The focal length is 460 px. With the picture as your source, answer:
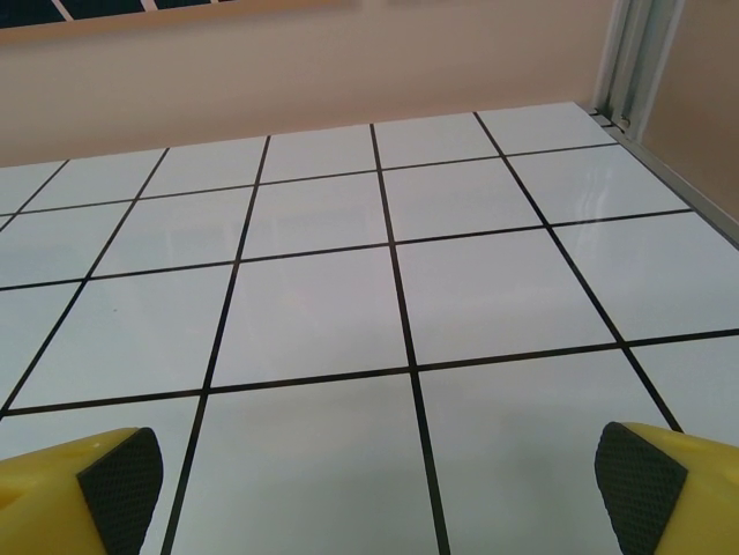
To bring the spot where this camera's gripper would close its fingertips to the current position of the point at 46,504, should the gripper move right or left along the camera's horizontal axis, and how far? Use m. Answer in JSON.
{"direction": "left", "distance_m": 0.048}

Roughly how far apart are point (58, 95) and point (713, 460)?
0.534 meters

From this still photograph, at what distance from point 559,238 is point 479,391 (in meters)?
0.129

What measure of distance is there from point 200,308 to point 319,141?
0.221 meters

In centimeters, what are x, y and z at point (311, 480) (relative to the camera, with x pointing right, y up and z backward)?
(-2.3, -7.8, -18.0)

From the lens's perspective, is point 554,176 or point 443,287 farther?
point 554,176

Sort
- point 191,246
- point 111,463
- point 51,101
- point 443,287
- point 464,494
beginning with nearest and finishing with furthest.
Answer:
point 111,463, point 464,494, point 443,287, point 191,246, point 51,101

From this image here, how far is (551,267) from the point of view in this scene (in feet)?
0.865

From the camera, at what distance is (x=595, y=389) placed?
0.200 meters

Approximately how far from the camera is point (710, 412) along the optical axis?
18.7 cm

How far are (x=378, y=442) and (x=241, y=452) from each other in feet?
0.189

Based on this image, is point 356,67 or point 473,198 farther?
point 356,67

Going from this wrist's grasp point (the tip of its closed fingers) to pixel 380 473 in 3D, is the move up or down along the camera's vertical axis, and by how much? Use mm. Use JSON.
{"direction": "down", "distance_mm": 41}

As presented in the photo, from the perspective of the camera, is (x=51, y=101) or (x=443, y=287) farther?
(x=51, y=101)

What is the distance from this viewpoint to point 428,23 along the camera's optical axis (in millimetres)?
410

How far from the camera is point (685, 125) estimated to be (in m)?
0.368

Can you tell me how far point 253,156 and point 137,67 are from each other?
0.449 feet

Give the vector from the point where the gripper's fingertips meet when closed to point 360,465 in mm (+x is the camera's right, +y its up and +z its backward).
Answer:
(-5, -39, -90)

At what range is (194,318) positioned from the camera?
0.256 meters

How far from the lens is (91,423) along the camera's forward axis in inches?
8.24

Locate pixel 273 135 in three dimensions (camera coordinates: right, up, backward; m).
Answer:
(-0.093, 0.142, -0.443)

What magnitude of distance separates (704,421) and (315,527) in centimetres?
16.1

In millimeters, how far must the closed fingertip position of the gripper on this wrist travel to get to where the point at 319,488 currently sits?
98

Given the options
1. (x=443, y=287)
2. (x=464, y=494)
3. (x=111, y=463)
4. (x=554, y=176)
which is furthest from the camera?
(x=554, y=176)

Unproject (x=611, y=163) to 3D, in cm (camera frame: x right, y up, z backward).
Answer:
(18.5, 9.1, -34.7)

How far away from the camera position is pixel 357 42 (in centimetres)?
41.5

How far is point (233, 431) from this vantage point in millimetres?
200
